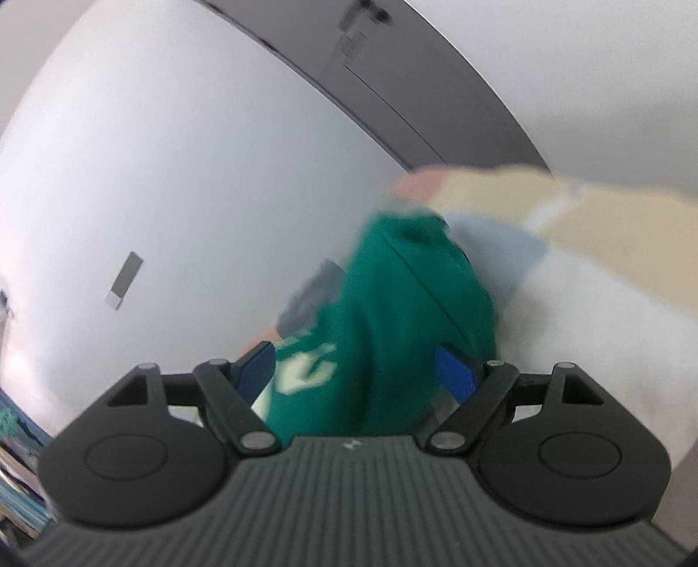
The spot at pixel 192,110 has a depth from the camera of 4.2 feet.
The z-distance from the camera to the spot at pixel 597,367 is 0.4 feet.
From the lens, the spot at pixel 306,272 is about 5.3 feet away.
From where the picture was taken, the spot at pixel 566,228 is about 0.6 feet away.
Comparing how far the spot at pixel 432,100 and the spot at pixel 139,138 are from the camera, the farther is the spot at pixel 139,138.
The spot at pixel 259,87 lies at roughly 4.5 feet from the camera.
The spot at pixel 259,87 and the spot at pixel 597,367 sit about 5.5 feet from each other.
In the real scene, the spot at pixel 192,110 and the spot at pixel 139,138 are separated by 1.0 feet, point to point.
